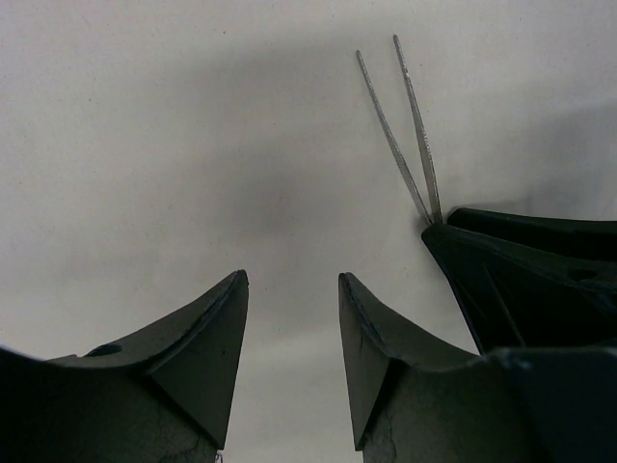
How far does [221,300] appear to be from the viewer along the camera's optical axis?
0.357 feet

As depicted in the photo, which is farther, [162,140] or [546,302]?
[162,140]

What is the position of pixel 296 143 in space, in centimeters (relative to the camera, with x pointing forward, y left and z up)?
(19.2, 0.5, 4.7)

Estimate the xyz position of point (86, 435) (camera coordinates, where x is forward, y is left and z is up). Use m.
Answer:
(0.049, 0.029, -0.026)

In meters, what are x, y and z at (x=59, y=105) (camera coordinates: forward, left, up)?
(0.172, 0.113, 0.060)

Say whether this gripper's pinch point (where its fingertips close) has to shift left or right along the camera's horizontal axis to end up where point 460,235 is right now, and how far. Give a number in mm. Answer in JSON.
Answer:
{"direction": "right", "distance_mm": 82}

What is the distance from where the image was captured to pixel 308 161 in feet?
0.643

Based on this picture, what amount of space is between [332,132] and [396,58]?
0.157ft

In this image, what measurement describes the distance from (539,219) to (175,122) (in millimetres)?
184

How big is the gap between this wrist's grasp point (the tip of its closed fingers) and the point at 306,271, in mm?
65

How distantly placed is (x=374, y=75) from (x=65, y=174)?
0.520 ft

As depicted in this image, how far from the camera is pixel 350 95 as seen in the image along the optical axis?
18.9cm

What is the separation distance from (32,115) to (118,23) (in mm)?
58

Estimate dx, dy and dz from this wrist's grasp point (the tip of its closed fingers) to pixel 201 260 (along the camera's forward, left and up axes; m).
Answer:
(0.054, 0.051, 0.004)

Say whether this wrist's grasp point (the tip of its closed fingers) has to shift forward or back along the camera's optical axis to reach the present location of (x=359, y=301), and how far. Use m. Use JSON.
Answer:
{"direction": "back", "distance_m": 0.041}

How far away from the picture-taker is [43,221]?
0.186 meters

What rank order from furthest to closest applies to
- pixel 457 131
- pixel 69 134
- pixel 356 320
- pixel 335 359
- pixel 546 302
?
pixel 335 359 > pixel 457 131 > pixel 69 134 > pixel 546 302 > pixel 356 320

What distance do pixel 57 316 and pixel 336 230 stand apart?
158 mm

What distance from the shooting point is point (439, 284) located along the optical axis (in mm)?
230

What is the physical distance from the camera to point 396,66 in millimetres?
188

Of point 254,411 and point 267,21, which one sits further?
point 254,411

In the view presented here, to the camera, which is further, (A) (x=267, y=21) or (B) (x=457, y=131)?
(B) (x=457, y=131)

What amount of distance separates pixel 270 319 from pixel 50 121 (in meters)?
0.148

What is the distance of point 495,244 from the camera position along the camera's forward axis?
0.176 metres

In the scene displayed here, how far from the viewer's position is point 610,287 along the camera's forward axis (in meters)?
0.133

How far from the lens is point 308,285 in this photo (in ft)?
0.713

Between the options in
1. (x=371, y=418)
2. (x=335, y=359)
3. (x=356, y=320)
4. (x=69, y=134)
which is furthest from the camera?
(x=335, y=359)
